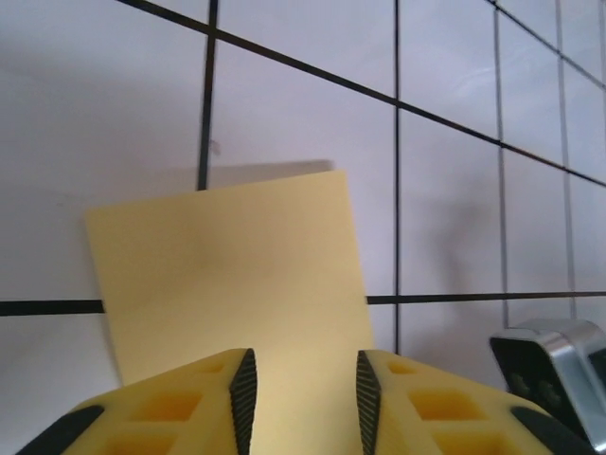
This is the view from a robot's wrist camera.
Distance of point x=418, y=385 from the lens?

0.072 m

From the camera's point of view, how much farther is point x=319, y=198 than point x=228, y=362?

0.079 m

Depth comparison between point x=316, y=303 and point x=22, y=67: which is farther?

point x=316, y=303

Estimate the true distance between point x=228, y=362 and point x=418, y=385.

0.040 m

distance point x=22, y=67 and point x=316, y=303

0.126 m

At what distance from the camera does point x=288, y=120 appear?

0.155 m

